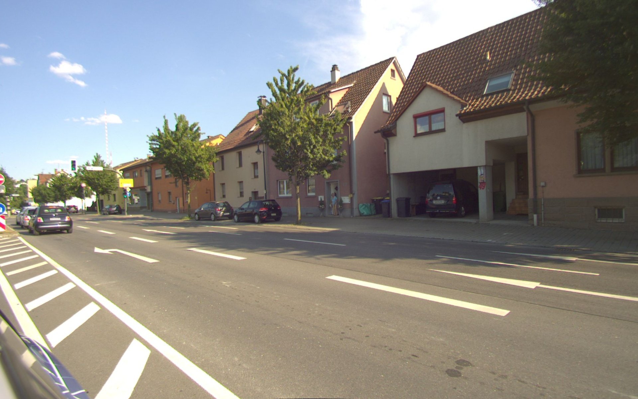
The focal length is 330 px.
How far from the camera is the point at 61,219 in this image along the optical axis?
57.8ft

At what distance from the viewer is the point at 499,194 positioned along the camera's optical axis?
17.5 m

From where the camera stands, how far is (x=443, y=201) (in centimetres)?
1630

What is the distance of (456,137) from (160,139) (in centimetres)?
2184

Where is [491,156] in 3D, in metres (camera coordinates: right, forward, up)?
(7.99, 14.90, 1.82)

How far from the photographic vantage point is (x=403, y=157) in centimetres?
1752

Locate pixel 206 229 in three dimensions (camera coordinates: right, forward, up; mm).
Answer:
(-6150, 19033, -1749)

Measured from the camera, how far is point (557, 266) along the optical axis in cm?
672

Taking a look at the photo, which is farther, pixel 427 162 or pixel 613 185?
pixel 427 162

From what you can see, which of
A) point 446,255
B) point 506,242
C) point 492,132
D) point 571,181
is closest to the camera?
point 446,255

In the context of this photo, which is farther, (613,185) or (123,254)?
(613,185)

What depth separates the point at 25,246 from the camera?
42.4 ft

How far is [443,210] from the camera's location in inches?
636

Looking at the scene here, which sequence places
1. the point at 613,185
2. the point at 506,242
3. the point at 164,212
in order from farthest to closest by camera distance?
the point at 164,212, the point at 613,185, the point at 506,242

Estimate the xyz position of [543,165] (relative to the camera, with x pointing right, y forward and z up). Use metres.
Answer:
(8.94, 12.91, 1.24)

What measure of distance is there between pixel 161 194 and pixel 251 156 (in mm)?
22190

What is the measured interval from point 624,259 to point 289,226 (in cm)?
1407

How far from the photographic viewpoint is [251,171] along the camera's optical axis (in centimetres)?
2854

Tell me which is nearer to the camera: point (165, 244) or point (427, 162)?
point (165, 244)

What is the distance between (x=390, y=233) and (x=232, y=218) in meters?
12.8

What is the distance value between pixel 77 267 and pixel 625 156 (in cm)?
1688

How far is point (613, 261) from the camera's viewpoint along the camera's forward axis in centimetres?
715

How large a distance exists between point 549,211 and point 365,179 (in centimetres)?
1019
